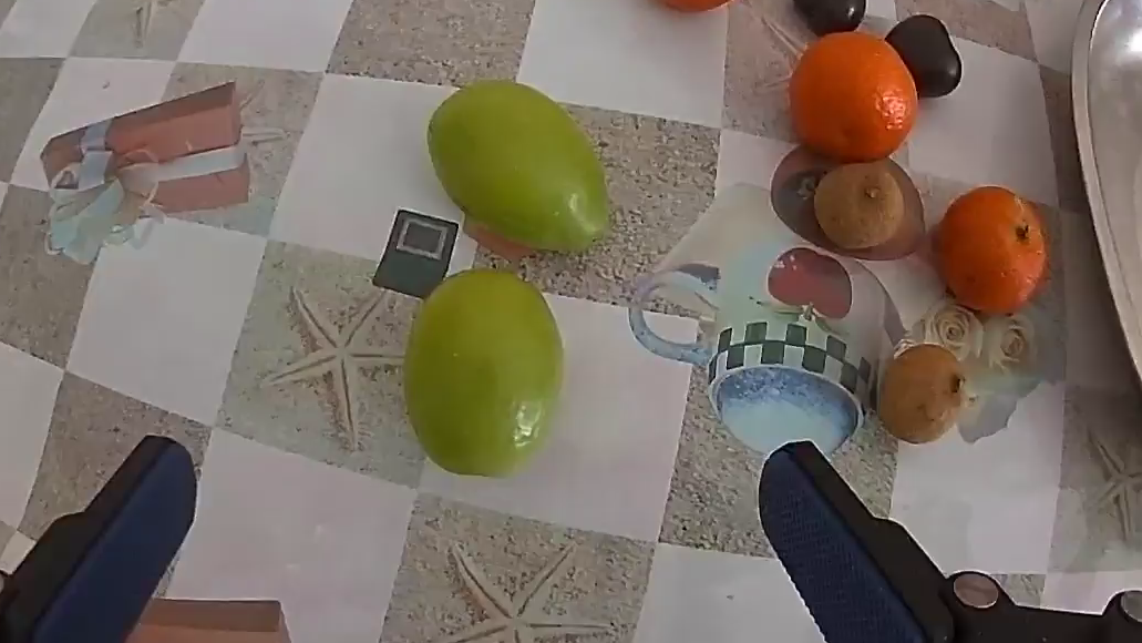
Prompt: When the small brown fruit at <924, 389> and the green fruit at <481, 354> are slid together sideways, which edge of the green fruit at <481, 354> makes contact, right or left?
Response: Right.

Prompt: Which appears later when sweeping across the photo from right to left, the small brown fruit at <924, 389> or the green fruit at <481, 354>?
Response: The green fruit.

